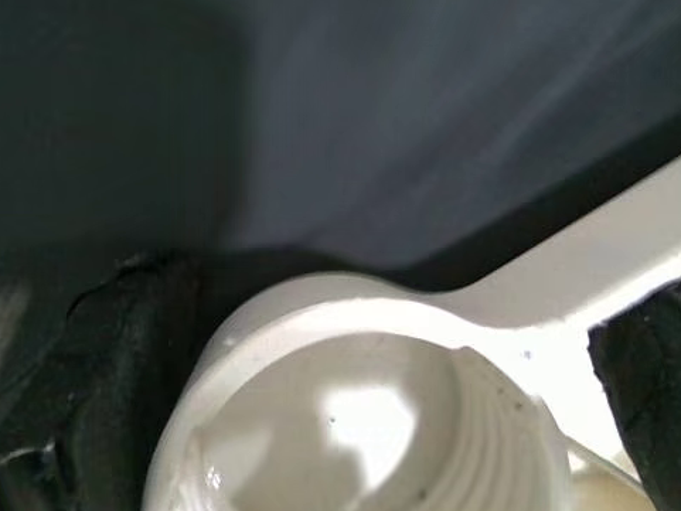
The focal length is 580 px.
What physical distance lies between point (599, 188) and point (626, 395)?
42 mm

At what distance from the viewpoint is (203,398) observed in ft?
0.235

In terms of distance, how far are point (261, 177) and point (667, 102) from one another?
0.079 m

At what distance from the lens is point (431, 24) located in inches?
4.02

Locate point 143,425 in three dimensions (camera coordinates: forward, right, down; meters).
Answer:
(0.074, -0.025, 0.021)

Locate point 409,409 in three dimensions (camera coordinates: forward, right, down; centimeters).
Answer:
(11.5, 1.4, 3.0)

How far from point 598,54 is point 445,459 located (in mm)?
83

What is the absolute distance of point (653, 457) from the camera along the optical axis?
0.259 ft

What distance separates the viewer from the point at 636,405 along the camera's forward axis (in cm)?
8.1

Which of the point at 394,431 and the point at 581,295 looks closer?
the point at 581,295

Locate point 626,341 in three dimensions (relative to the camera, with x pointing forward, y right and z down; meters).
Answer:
(0.084, 0.041, 0.012)

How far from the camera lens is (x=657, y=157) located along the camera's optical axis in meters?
0.109

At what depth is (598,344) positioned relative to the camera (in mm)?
92

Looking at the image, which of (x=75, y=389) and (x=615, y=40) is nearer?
(x=75, y=389)

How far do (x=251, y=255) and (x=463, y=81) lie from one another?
0.051 m

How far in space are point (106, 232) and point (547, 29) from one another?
8.9 cm

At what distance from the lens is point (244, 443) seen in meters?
0.111

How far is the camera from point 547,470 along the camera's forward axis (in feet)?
0.269

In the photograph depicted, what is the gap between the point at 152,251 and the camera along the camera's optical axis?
0.101 meters

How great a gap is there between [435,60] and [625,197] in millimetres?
41
